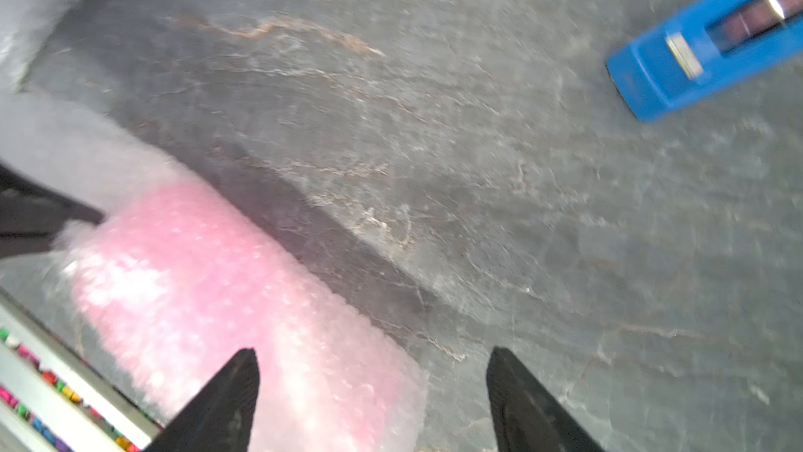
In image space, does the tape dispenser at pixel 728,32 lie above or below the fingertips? above
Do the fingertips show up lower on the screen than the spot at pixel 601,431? no
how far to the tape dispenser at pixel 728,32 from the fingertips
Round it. 0.28m
